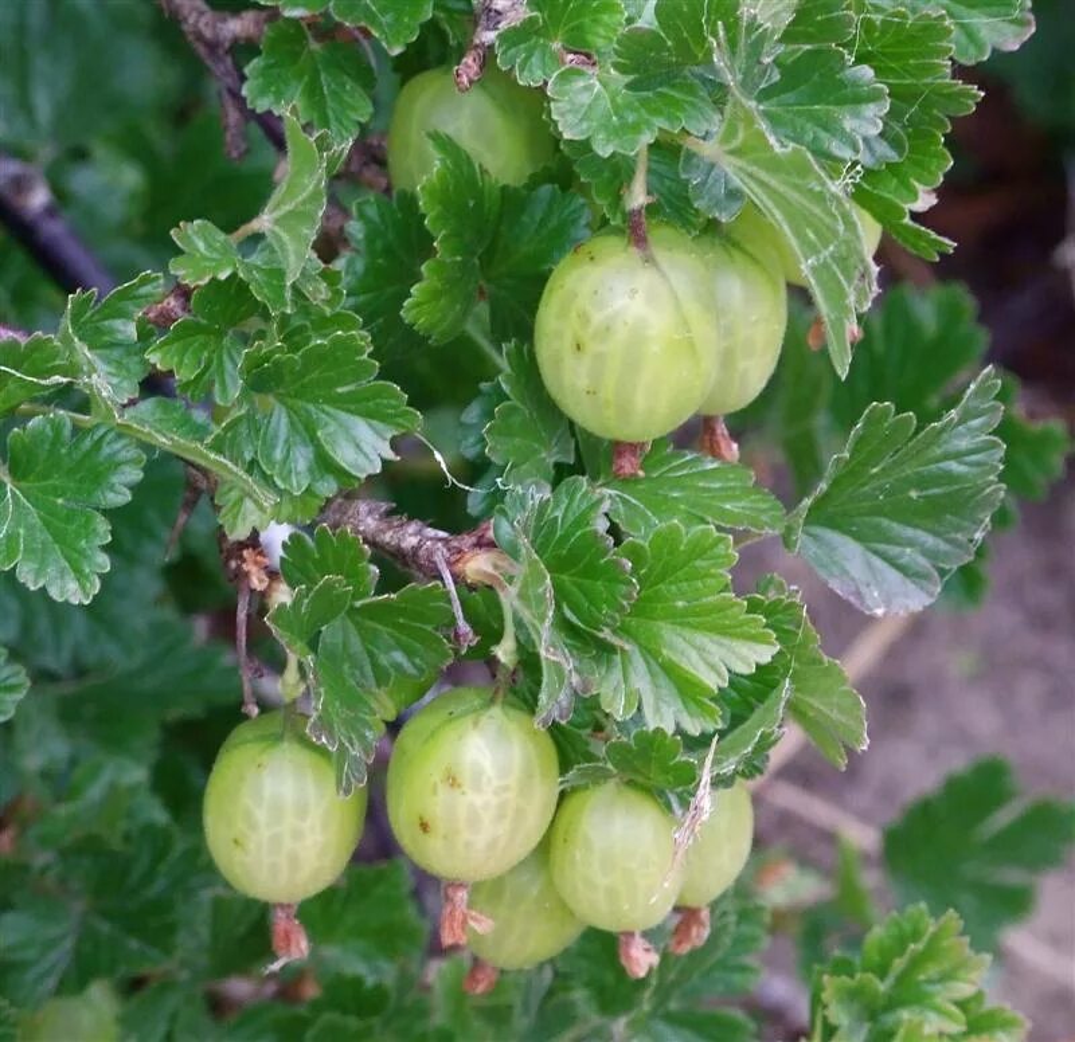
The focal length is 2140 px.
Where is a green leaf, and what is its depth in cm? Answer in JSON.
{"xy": [802, 220], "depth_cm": 18.5}
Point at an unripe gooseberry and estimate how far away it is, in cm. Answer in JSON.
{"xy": [628, 333], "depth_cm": 19.2}
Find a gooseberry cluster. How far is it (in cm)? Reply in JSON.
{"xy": [475, 833], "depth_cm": 19.3}
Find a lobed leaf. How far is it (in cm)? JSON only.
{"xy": [903, 502], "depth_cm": 21.8}
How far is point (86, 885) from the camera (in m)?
0.267
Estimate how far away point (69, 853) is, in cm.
27.0
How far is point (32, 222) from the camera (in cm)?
27.3
